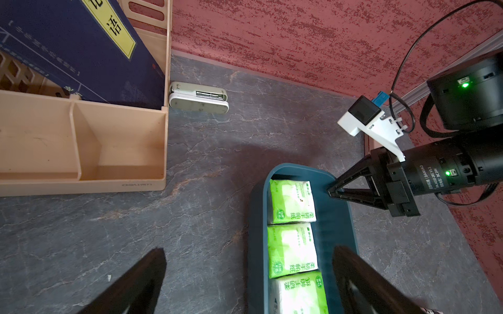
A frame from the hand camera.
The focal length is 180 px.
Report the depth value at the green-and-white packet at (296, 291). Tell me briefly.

216 millimetres, roughly.

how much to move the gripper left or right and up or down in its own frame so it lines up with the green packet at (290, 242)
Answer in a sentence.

To center the green packet at (290, 242) on the tool axis, the gripper moves 56 millimetres to the right and 117 millimetres down.

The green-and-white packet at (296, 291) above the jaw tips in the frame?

No.

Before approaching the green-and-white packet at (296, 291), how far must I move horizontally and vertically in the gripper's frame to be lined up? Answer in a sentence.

Move the gripper 57 millimetres to the right and 148 millimetres down.

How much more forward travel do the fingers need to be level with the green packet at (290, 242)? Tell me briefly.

Approximately 101 millimetres.

